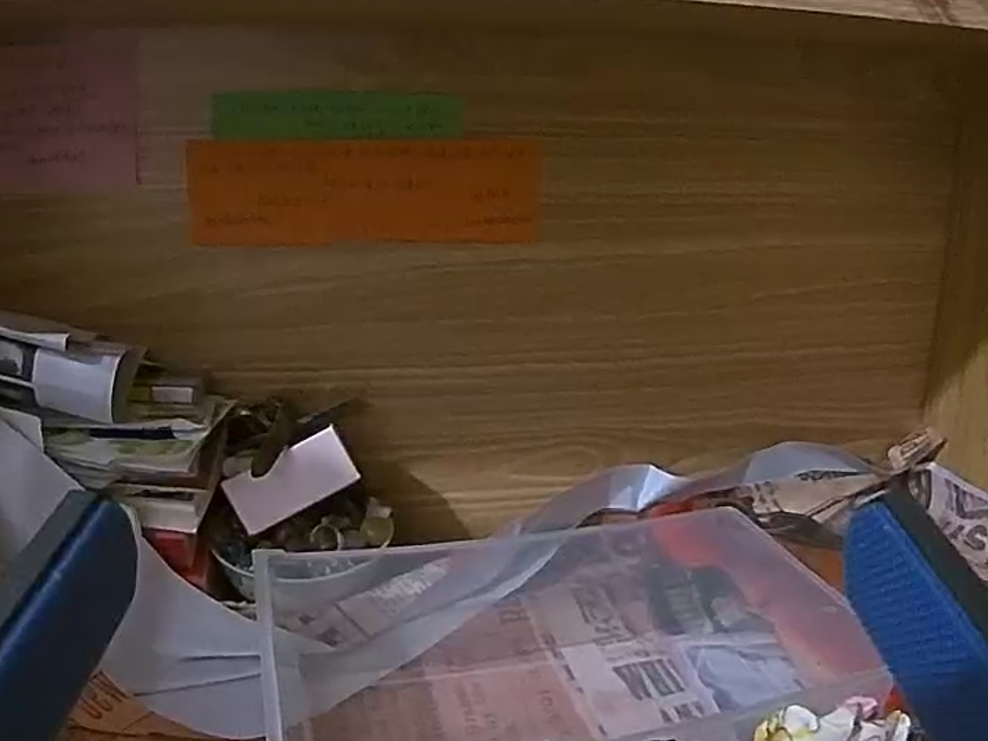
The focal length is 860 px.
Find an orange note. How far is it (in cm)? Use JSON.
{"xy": [462, 190], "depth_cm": 50.7}
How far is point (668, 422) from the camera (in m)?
0.566
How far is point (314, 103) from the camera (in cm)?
48.0
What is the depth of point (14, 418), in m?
0.350
